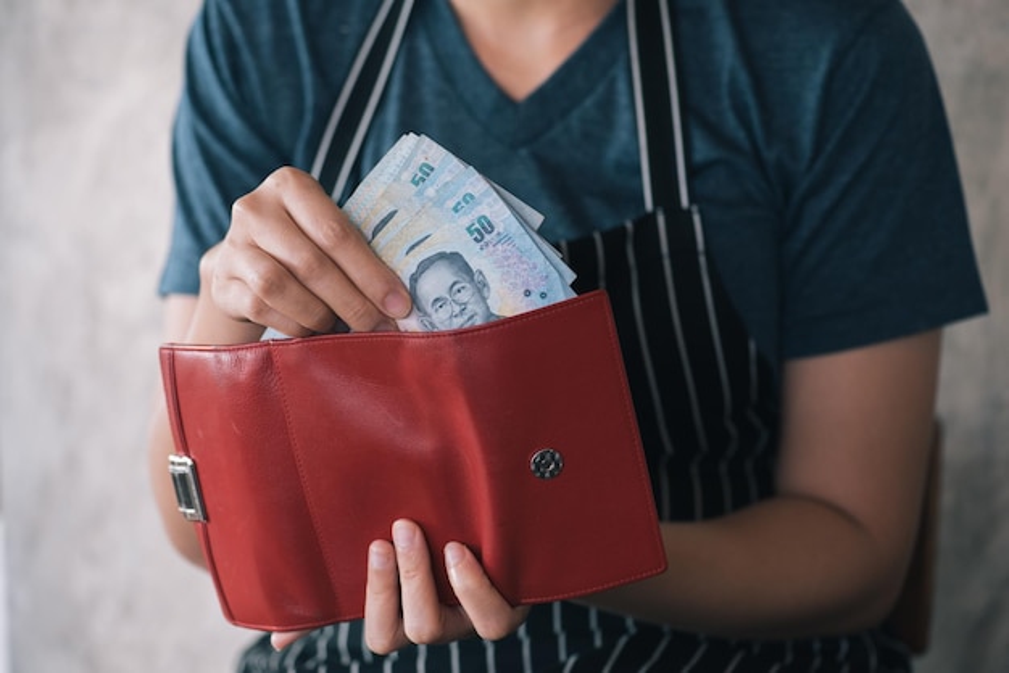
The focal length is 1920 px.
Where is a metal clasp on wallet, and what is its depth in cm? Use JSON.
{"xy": [187, 487], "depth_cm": 65.0}
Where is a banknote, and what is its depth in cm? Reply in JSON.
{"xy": [453, 240], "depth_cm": 63.6}
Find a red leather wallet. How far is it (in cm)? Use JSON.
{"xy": [413, 456], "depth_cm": 61.7}
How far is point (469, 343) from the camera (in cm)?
59.7
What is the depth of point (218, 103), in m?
0.803
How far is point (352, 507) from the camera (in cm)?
62.8
